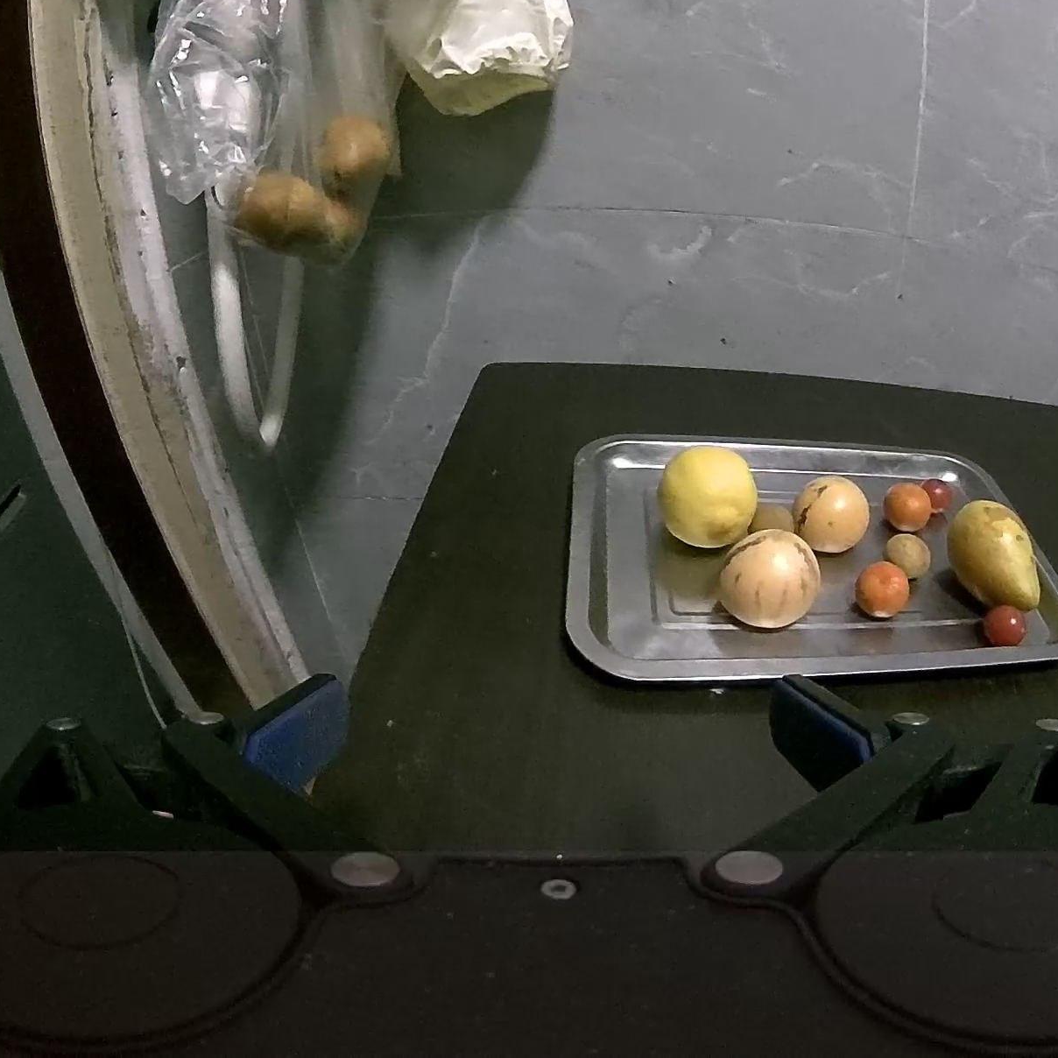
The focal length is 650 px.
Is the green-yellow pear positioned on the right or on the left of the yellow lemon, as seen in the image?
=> right
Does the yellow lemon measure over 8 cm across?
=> no
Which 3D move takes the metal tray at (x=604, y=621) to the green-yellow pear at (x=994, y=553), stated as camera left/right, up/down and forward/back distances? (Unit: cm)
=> 20.8 cm to the right, then 3.1 cm up, then 2.2 cm back
